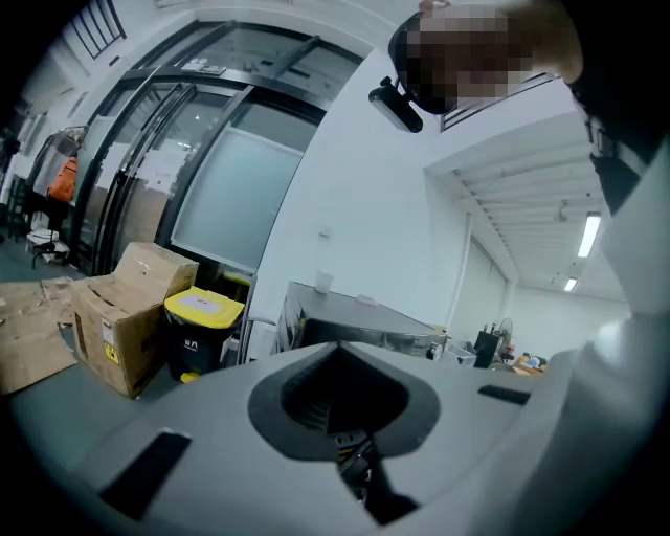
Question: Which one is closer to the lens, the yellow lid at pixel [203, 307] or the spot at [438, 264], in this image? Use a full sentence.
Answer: Of the yellow lid at pixel [203, 307] and the spot at [438, 264], the lower depth value goes to the yellow lid at pixel [203, 307].

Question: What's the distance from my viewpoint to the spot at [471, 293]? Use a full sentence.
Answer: Seen from the camera, the spot at [471, 293] lies at a depth of 2.23m.

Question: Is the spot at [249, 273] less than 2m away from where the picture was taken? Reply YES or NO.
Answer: YES

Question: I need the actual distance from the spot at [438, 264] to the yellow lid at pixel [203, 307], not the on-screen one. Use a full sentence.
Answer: Measured in 3D, the distance from the spot at [438, 264] to the yellow lid at pixel [203, 307] is 2.05m.

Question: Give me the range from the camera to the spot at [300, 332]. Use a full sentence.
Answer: The z-distance from the camera to the spot at [300, 332] is 0.31m.

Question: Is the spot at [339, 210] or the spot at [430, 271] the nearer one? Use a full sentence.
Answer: Between the spot at [339, 210] and the spot at [430, 271], the one closer to the camera is the spot at [339, 210].

